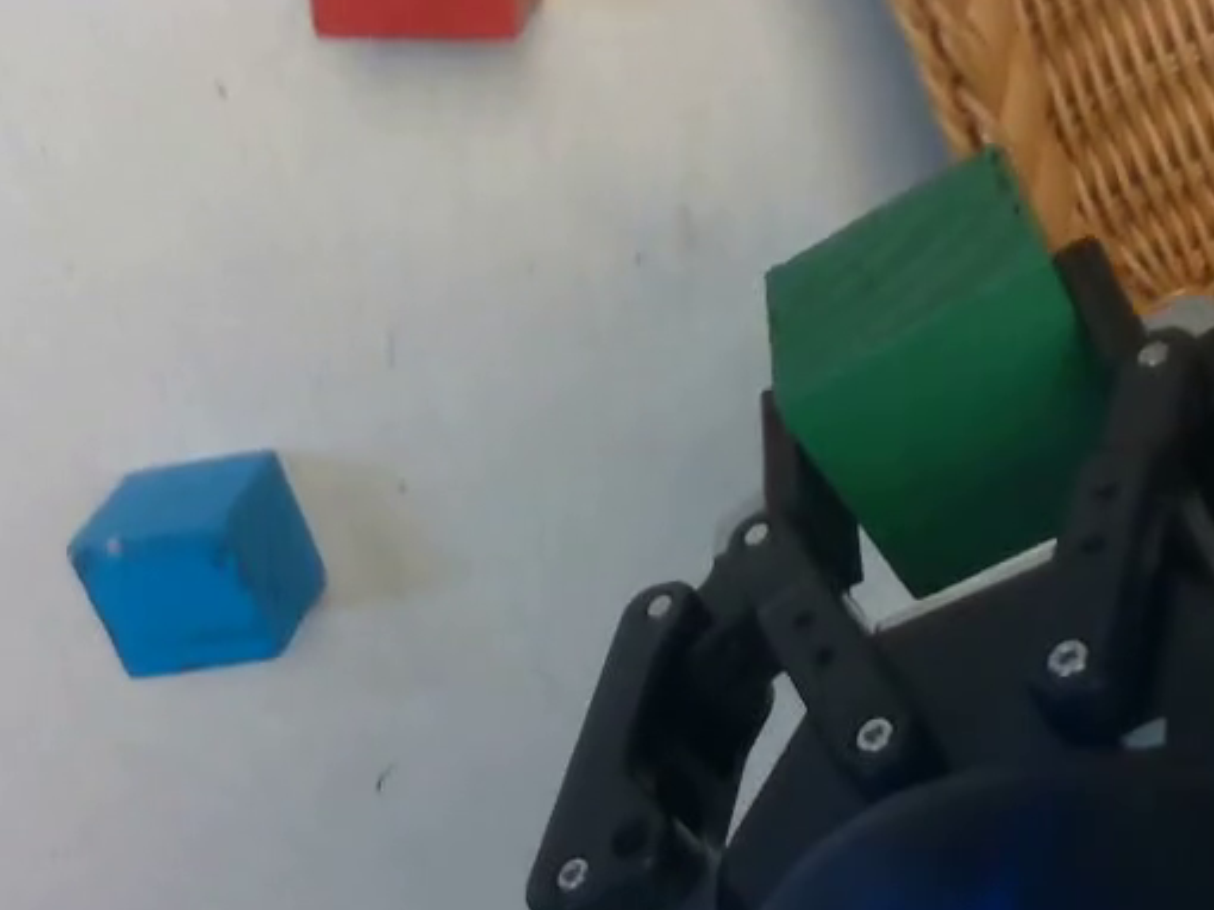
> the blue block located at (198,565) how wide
7.0 centimeters
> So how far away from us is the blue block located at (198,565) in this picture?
43.1 centimeters
